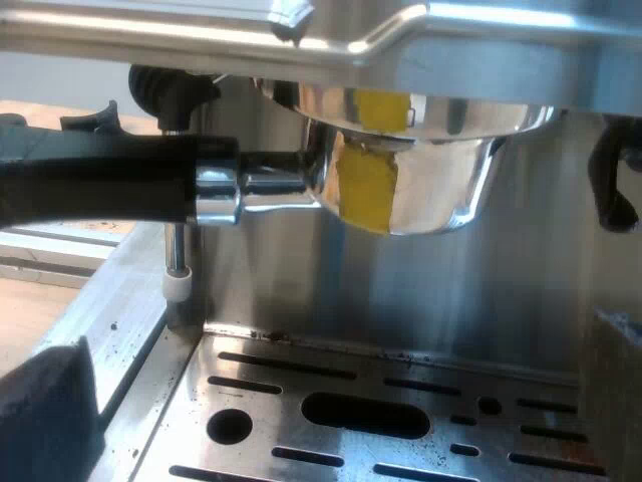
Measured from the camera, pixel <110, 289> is 13.4 inches away.
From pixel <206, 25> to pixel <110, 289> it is 9.8 inches.
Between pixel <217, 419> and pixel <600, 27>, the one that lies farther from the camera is pixel <217, 419>.
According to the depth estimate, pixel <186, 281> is 11.4 inches from the camera.
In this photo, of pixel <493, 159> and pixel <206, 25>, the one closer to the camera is pixel <206, 25>.
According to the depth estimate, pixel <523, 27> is 4.4 inches from the camera.
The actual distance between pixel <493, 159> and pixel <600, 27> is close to 2.5 inches.
